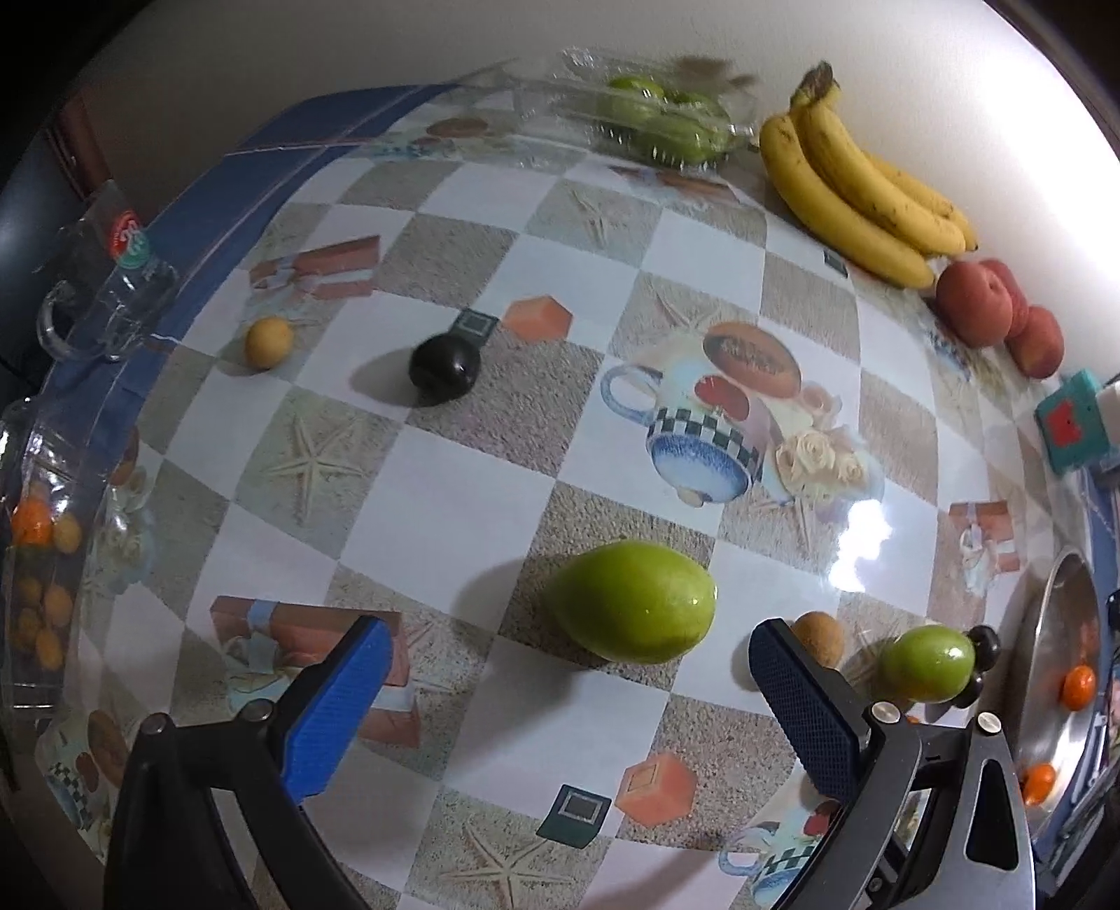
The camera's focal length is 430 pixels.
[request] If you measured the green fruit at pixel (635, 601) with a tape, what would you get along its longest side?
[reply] A ruler laid along the green fruit at pixel (635, 601) would read about 5.4 cm.
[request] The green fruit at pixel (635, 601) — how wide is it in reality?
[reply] Side to side, the width of the green fruit at pixel (635, 601) is about 3.6 cm.
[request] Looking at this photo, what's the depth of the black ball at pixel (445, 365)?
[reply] The camera is separated from the black ball at pixel (445, 365) by 15.1 cm.
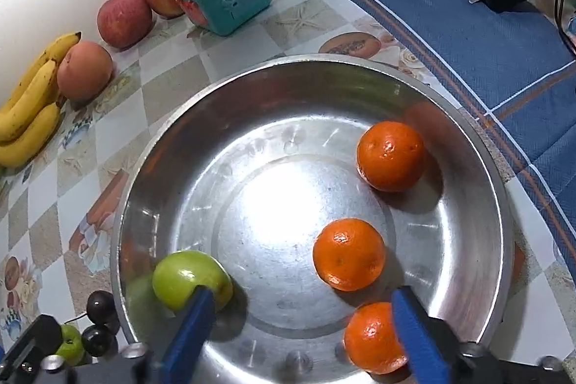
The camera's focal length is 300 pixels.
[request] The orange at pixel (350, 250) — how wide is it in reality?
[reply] Side to side, the width of the orange at pixel (350, 250) is about 3.6 cm.
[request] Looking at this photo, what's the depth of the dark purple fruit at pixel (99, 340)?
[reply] The camera is separated from the dark purple fruit at pixel (99, 340) by 16.7 cm.
